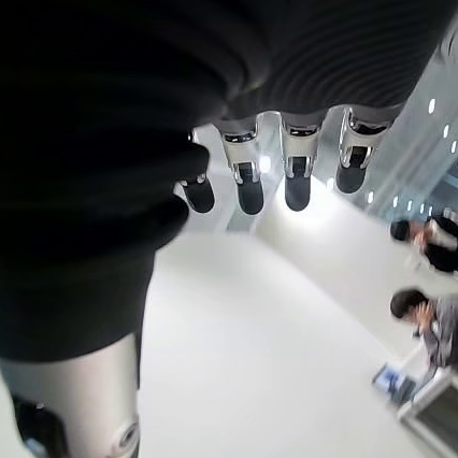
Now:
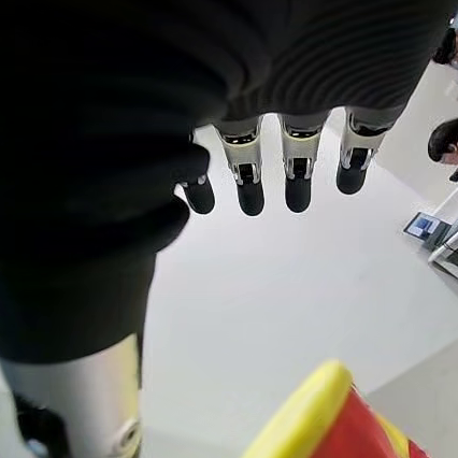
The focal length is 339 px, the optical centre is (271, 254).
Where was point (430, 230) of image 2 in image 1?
[397, 384]
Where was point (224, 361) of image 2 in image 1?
out of view
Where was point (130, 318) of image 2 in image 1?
on the gripper
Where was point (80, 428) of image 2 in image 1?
on the gripper
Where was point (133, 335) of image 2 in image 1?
on the gripper
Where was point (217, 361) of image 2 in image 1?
out of view
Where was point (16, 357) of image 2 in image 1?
on the gripper
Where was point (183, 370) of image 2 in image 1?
out of view
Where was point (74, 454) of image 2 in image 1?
on the gripper
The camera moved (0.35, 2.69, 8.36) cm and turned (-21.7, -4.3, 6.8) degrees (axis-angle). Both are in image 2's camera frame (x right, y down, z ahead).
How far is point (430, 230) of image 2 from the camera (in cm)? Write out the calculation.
In image 1: (397, 384)
Lens distortion: small
Without the rotation = (397, 384) rotated by (21.7, 4.3, -6.8) degrees = (425, 235)
Disparity in x = 425 − 430 = -5 px, too small to triangulate
Depth by eye ≈ 200.6 cm
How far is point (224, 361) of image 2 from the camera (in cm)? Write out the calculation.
In image 1: out of view, so can't triangulate
Depth by eye ≈ 117.2 cm
